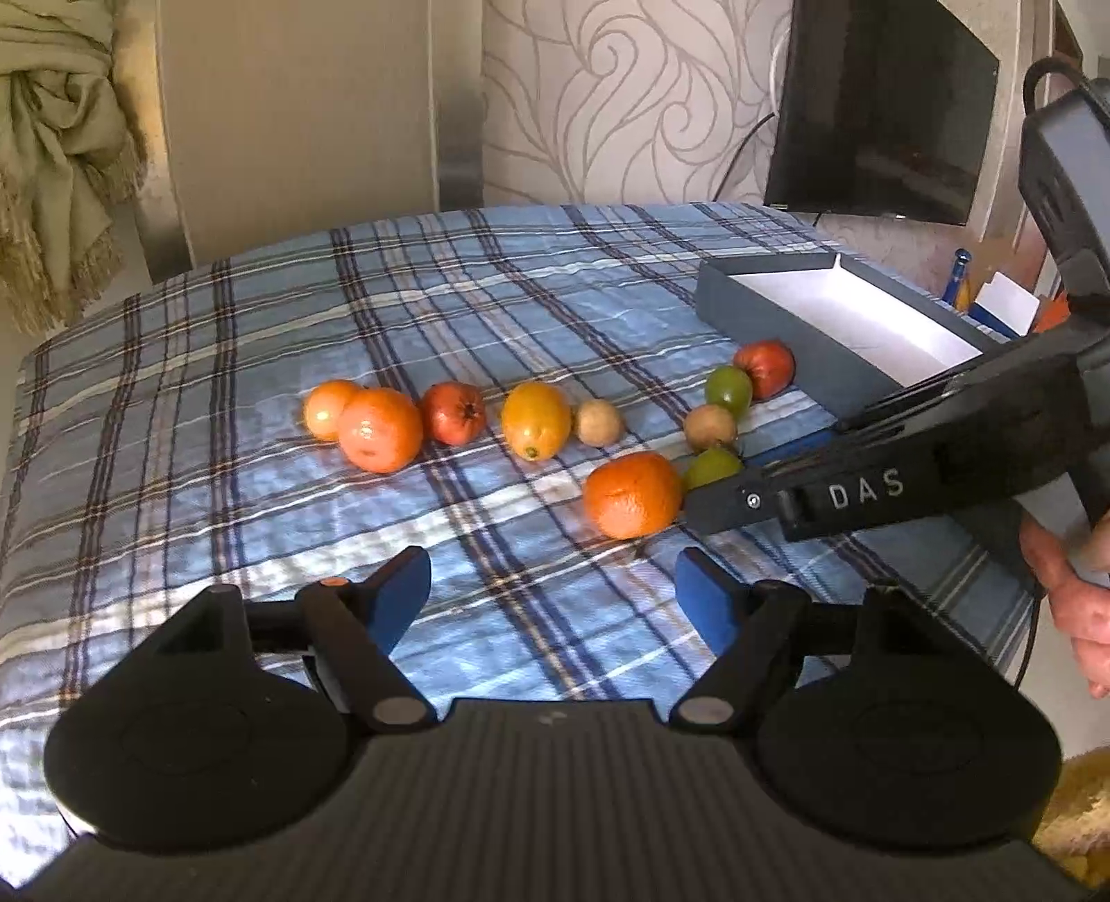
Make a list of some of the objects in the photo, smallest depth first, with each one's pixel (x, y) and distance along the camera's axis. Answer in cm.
- green lime: [715, 463]; 20.7 cm
- red tomato: [454, 413]; 23.3 cm
- gray box: [841, 381]; 25.5 cm
- green lime: [728, 387]; 26.0 cm
- red tomato: [769, 365]; 27.3 cm
- black television: [886, 108]; 66.9 cm
- blue bottle: [963, 257]; 97.4 cm

